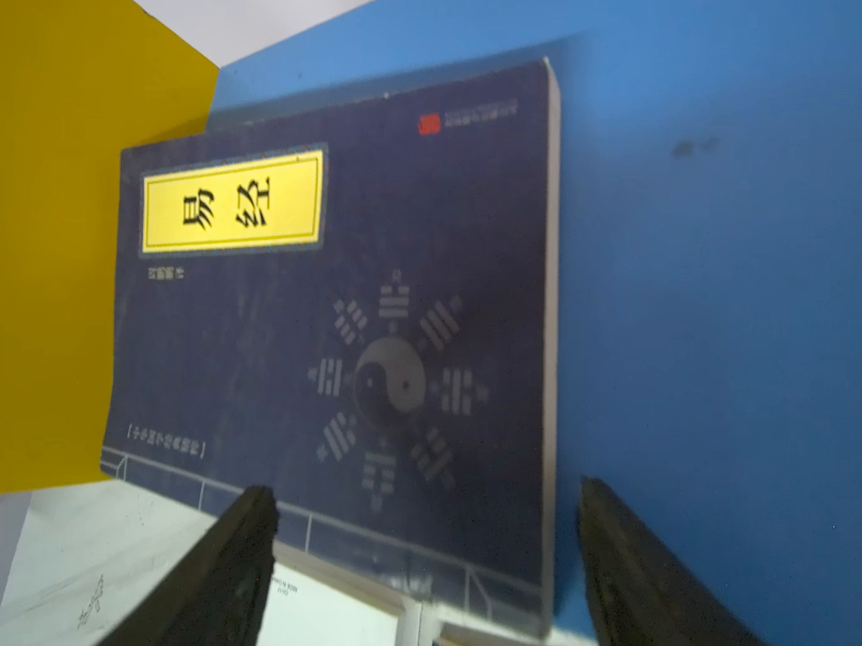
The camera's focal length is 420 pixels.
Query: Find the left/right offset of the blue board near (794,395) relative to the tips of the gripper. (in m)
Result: Best guess: 0.077 m right.
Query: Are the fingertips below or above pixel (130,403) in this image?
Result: The fingertips appear below pixel (130,403) in the image.
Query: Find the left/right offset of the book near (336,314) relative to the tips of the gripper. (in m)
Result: Best guess: 0.024 m left.
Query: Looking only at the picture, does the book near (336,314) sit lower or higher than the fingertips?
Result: In the picture, the book near (336,314) appears higher than the fingertips.
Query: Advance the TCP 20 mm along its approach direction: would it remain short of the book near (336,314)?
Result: Yes
